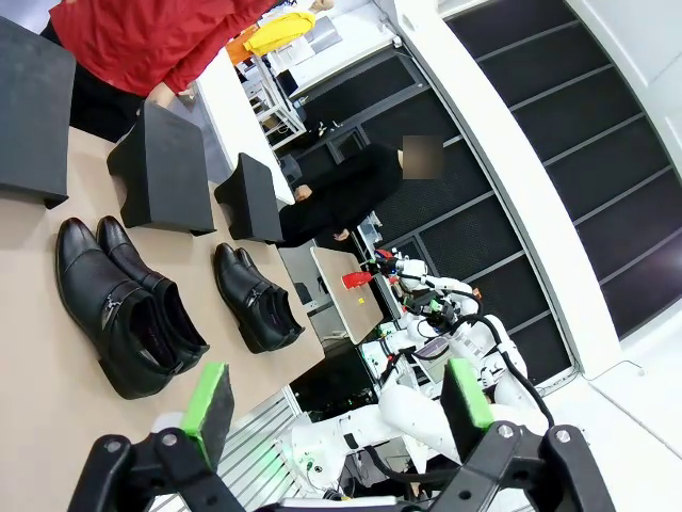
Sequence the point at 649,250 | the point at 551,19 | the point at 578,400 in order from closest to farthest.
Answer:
the point at 578,400
the point at 649,250
the point at 551,19

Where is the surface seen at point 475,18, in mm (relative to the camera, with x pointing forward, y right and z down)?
(4191, 1794, -3219)

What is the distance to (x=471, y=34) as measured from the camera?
4.215 m

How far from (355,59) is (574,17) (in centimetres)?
314.2

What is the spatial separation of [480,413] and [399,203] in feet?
15.331

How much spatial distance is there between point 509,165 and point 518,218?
0.606 metres

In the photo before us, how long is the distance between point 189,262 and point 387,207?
411.3 centimetres

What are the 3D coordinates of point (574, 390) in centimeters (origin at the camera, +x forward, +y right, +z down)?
(331.1, 241.1, 132.5)

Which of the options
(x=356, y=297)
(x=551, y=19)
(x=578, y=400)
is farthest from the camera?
(x=551, y=19)

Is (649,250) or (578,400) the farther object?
(649,250)

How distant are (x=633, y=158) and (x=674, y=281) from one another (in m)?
1.533

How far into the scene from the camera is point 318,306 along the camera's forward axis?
7.120 ft

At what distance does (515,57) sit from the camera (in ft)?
13.256

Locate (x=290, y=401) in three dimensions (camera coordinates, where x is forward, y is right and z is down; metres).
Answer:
(1.138, -0.155, 0.432)

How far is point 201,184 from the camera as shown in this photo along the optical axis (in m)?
0.782

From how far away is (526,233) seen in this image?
394.5 cm

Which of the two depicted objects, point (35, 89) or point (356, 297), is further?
point (356, 297)

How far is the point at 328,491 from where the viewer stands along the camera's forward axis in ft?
3.258

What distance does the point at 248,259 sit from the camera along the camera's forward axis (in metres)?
0.927

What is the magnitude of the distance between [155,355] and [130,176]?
349mm

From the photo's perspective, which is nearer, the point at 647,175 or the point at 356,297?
the point at 356,297

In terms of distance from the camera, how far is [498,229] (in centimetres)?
425.7

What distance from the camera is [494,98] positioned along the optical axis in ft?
13.457
